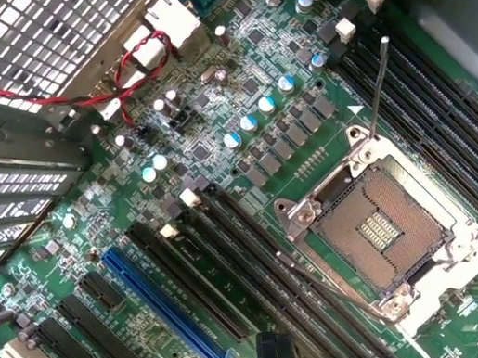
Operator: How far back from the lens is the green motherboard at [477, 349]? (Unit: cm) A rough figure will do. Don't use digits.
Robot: twenty centimetres
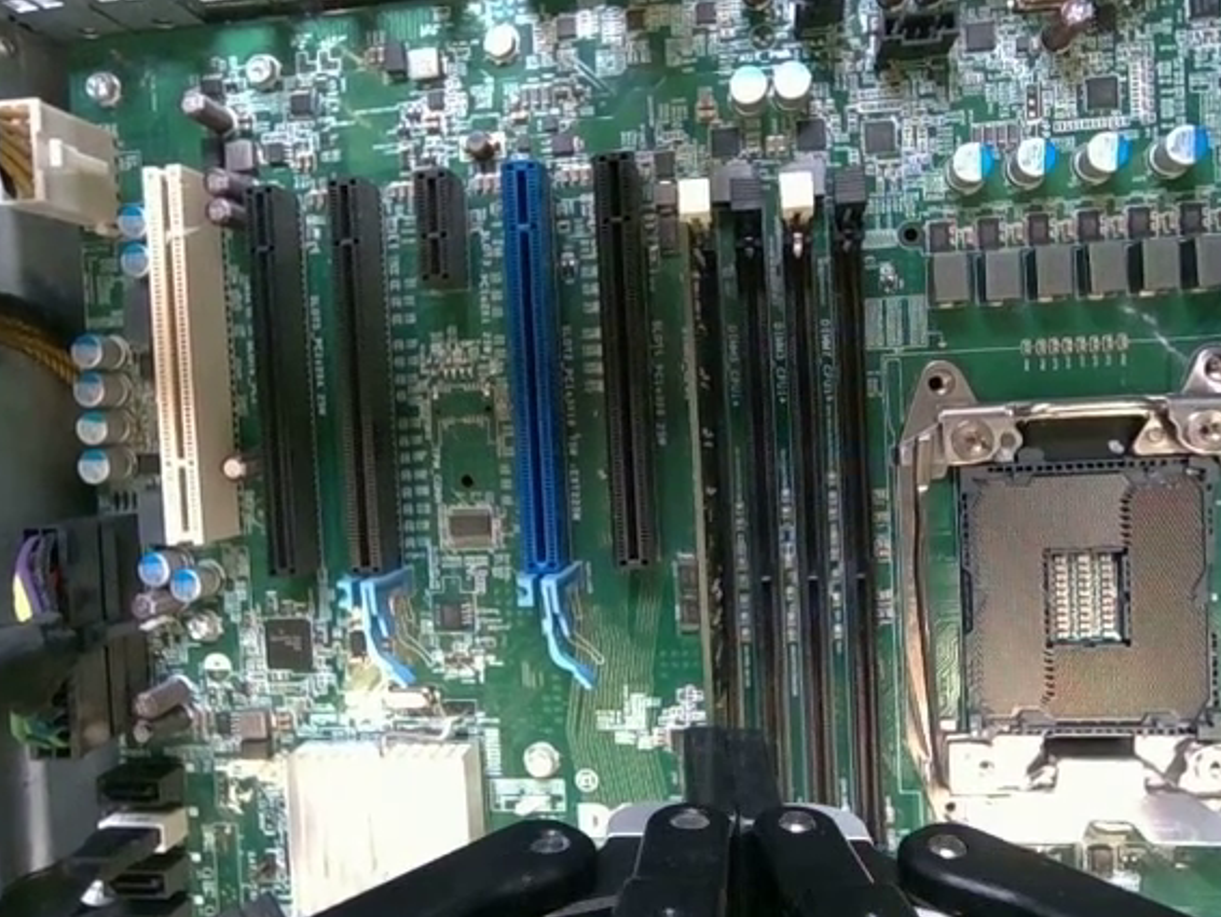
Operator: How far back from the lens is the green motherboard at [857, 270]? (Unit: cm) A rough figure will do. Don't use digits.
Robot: eighteen centimetres
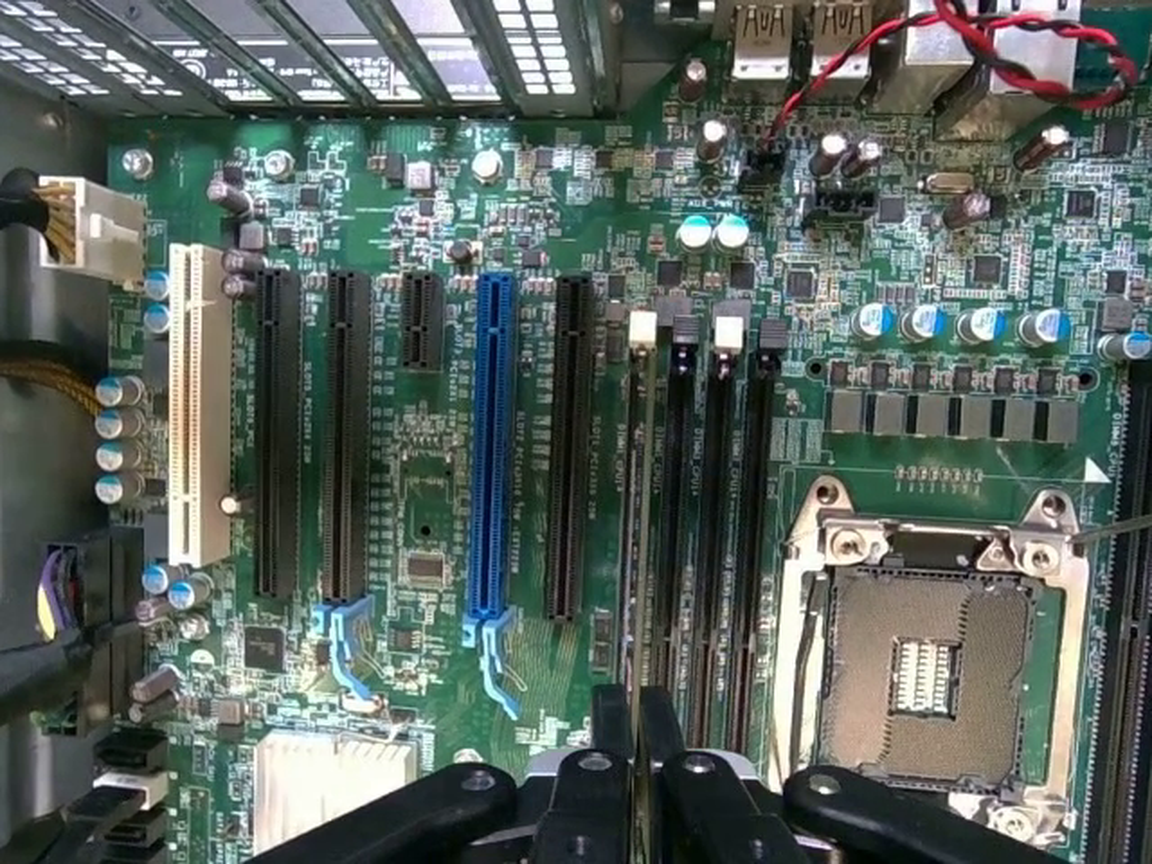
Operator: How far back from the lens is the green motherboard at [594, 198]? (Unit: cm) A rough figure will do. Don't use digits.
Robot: nineteen centimetres
